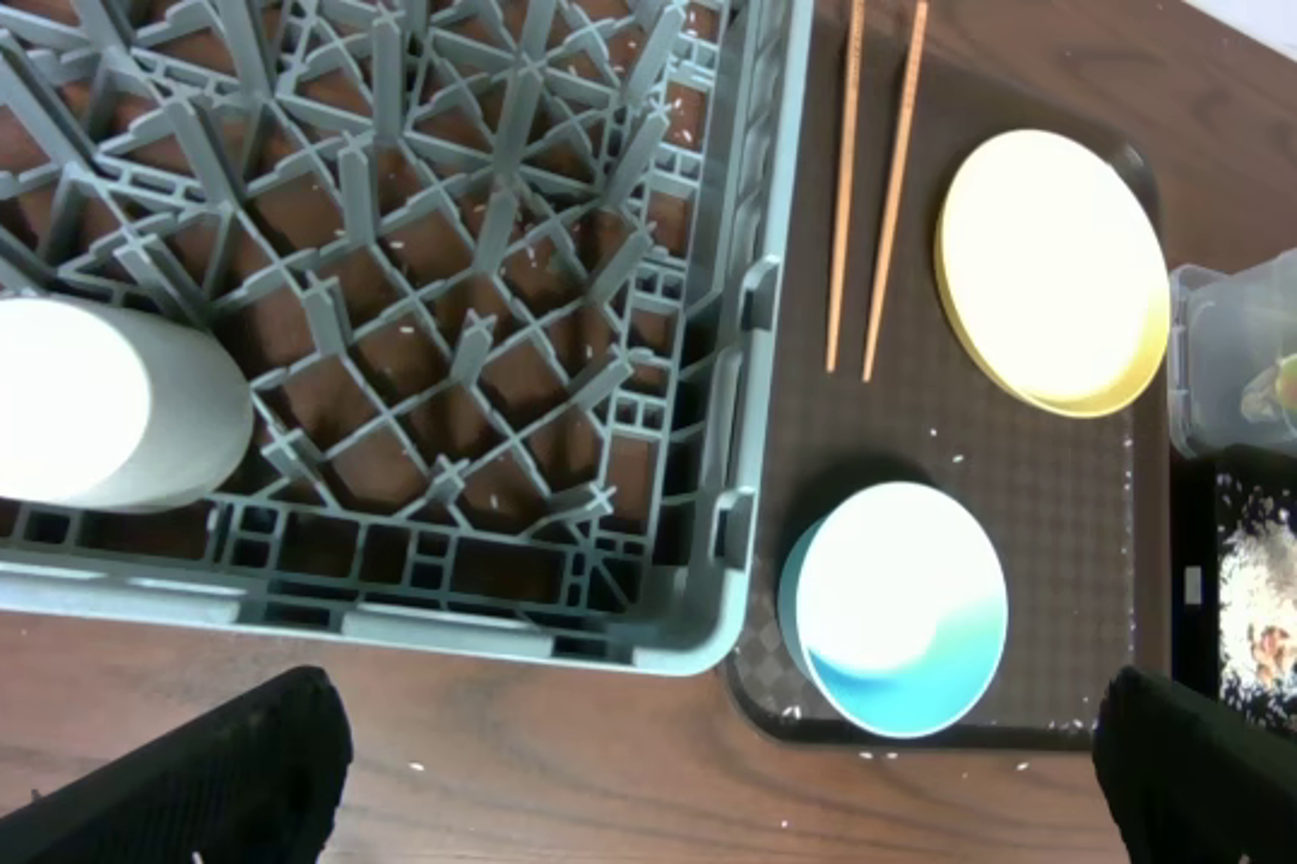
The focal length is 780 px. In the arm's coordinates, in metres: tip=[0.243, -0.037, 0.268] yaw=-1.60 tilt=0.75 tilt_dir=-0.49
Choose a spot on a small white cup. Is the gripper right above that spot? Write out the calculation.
Small white cup: at (92, 395)
Where the gripper would land: (498, 631)
Error right in the picture ≈ -0.119 m
Error up in the picture ≈ 0.067 m
Picture right, in the arm's axes = (cos(yaw), sin(yaw)) = (cos(-1.60), sin(-1.60)) = (-0.029, -1.000)
Picture up, in the arm's axes = (-sin(yaw), cos(yaw)) = (1.000, -0.029)
Move = error right × picture right + error up × picture up = -0.119 × (-0.029, -1.000) + 0.067 × (1.000, -0.029) = (0.070, 0.117) m
Goal = tip + move = (0.243, -0.037) + (0.070, 0.117) = (0.313, 0.080) m
Length of the move = √(0.070² + 0.117²) = 0.136 m
Lined up (within 0.02 m)? 0.136 ≥ 0.02, so no
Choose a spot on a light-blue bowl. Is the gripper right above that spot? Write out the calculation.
Light-blue bowl: at (905, 701)
Where the gripper would land: (498, 631)
Error right in the picture ≈ 0.211 m
Error up in the picture ≈ -0.040 m
Picture right, in the arm's axes = (cos(yaw), sin(yaw)) = (cos(-1.60), sin(-1.60)) = (-0.029, -1.000)
Picture up, in the arm's axes = (-sin(yaw), cos(yaw)) = (1.000, -0.029)
Move = error right × picture right + error up × picture up = 0.211 × (-0.029, -1.000) + (-0.040) × (1.000, -0.029) = (-0.046, -0.210) m
Goal = tip + move = (0.243, -0.037) + (-0.046, -0.210) = (0.197, -0.247) m
Length of the move = √((-0.046)² + (-0.210)²) = 0.215 m
Lined up (within 0.02 m)? 0.215 ≥ 0.02, so no
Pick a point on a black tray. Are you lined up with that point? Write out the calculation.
Black tray: at (1059, 482)
Where the gripper would land: (498, 631)
Error right in the picture ≈ 0.345 m
Error up in the picture ≈ 0.082 m
Picture right, in the arm's axes = (cos(yaw), sin(yaw)) = (cos(-1.60), sin(-1.60)) = (-0.029, -1.000)
Picture up, in the arm's axes = (-sin(yaw), cos(yaw)) = (1.000, -0.029)
Move = error right × picture right + error up × picture up = 0.345 × (-0.029, -1.000) + 0.082 × (1.000, -0.029) = (0.072, -0.347) m
Goal = tip + move = (0.243, -0.037) + (0.072, -0.347) = (0.315, -0.384) m
Length of the move = √(0.072² + (-0.347)²) = 0.354 m
Lined up (within 0.02 m)? 0.354 ≥ 0.02, so no
